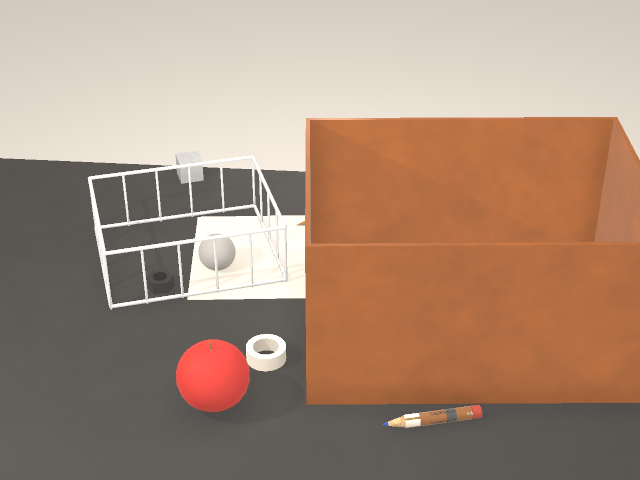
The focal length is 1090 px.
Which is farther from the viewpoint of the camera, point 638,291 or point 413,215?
point 413,215

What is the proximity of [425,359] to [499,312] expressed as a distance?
102 mm

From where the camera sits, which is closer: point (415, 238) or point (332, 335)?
point (332, 335)

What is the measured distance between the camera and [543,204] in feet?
4.827

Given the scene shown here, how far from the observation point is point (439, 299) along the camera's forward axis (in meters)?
1.192

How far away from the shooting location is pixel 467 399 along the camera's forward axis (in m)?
1.270

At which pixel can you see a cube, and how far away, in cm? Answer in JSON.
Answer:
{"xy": [194, 171], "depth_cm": 170.0}

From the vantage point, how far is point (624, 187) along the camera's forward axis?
4.449 ft

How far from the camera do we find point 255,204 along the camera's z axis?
1639 mm

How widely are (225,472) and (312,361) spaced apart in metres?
0.157

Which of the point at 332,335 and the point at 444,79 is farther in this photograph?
the point at 444,79

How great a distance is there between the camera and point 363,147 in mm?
1422

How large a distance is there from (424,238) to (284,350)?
0.288 m

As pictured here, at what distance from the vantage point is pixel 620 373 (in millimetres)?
1250

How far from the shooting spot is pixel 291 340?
54.11 inches

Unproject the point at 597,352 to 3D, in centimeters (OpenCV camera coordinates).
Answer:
(31.3, 12.7, 123.3)

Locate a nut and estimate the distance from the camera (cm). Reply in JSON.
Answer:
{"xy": [160, 281], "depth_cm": 145.2}

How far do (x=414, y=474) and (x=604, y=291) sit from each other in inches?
11.24

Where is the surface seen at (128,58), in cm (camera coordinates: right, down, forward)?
(-63.9, -60.6, 365.4)
